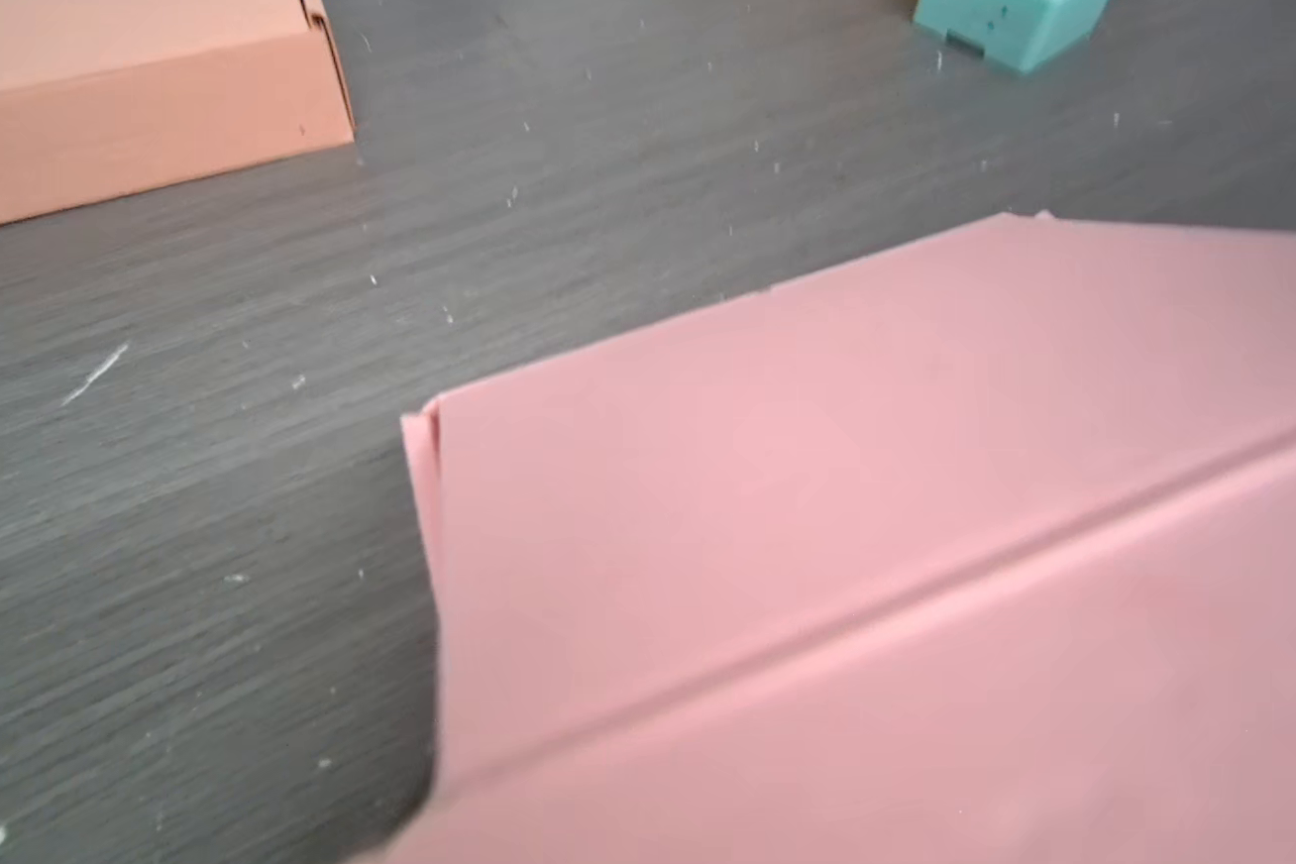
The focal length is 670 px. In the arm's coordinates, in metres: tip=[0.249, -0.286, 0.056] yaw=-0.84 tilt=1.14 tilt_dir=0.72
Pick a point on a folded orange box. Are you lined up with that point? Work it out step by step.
Folded orange box: pixel (85, 72)
Going straight down, the gripper lands at: (589, 849)
Error right in the image ≈ -0.165 m
Error up in the image ≈ 0.198 m
Image right, in the arm's axes = (cos(yaw), sin(yaw)) = (cos(-0.84), sin(-0.84)) = (0.667, -0.745)
Image up, in the arm's axes = (-sin(yaw), cos(yaw)) = (0.745, 0.667)
Move = error right × image right + error up × image up = -0.165 × (0.667, -0.745) + 0.198 × (0.745, 0.667) = (0.037, 0.255) m
Target = tip + move = (0.249, -0.286) + (0.037, 0.255) = (0.286, -0.031) m
Distance to move = √(0.037² + 0.255²) = 0.258 m
Lined up (within 0.02 m)? 0.258 ≥ 0.02, so no
